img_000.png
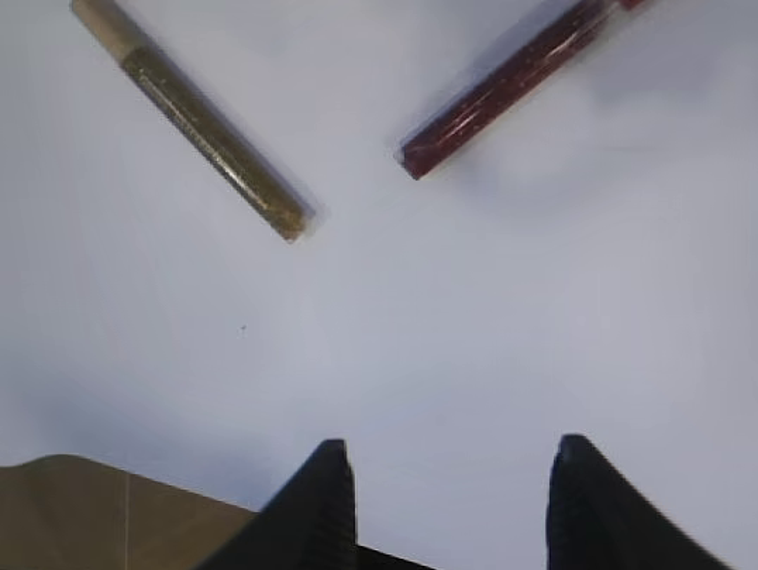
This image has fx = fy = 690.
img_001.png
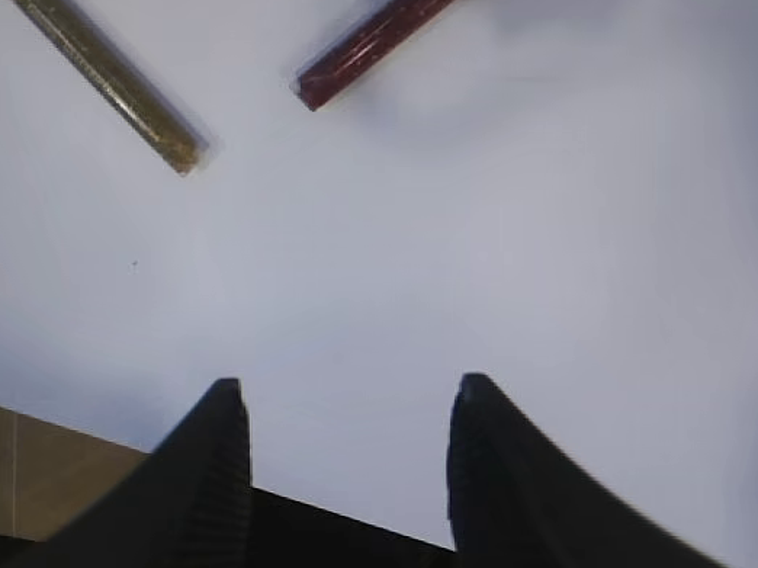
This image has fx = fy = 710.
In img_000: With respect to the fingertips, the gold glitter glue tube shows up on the left side of the frame.
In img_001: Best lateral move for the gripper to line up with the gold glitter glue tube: left.
